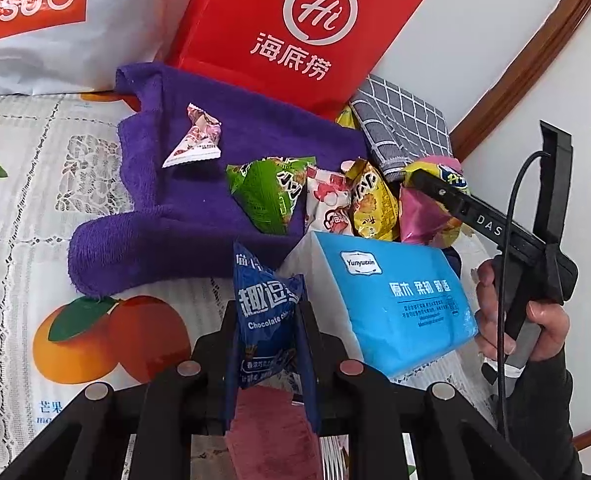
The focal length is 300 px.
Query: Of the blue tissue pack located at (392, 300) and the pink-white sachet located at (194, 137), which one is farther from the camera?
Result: The pink-white sachet
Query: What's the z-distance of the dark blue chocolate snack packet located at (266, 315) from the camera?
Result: 10.8 centimeters
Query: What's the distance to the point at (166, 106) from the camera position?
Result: 23.1 centimeters
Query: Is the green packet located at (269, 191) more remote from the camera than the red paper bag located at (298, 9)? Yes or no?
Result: No
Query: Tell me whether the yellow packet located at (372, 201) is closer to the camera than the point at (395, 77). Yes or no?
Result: Yes
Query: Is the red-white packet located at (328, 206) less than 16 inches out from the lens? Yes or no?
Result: Yes
